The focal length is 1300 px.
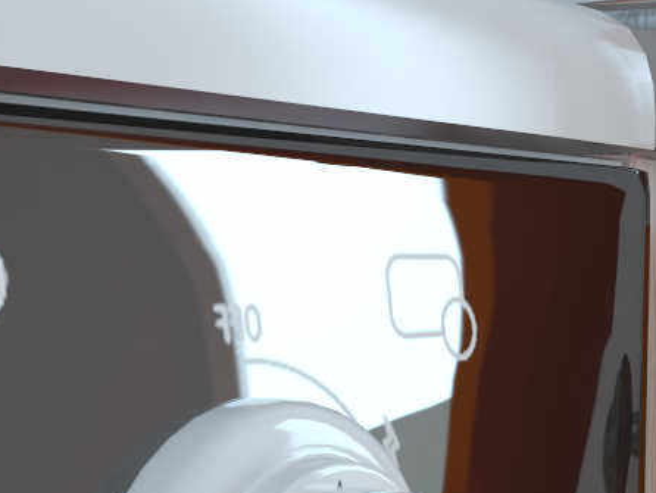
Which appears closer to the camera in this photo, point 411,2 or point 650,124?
point 411,2

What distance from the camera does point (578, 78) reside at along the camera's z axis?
0.81 ft

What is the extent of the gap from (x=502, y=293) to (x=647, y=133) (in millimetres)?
67

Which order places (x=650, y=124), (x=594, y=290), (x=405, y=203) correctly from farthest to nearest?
(x=650, y=124) → (x=594, y=290) → (x=405, y=203)

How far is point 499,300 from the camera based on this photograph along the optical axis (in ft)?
0.73

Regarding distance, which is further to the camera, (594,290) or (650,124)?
(650,124)

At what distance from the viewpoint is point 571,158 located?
10.7 inches

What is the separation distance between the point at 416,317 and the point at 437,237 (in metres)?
0.01

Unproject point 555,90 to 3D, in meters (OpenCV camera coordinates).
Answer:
(0.04, -0.03, 0.24)

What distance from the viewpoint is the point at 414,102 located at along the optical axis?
0.21 m

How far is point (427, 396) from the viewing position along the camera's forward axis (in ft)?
0.66

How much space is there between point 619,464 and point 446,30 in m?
0.09

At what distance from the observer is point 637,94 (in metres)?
0.27

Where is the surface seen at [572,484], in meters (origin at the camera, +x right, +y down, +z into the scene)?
(0.04, 0.04, 0.24)

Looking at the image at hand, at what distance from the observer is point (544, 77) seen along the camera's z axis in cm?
24

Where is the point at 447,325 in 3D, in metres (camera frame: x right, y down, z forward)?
(0.02, 0.01, 0.21)

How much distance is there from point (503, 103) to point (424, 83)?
0.02 m

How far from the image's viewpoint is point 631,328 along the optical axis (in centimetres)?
26

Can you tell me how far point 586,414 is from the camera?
244 millimetres

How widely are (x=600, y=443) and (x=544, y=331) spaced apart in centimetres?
3

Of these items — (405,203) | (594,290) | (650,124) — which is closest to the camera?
(405,203)

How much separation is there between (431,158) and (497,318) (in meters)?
0.03
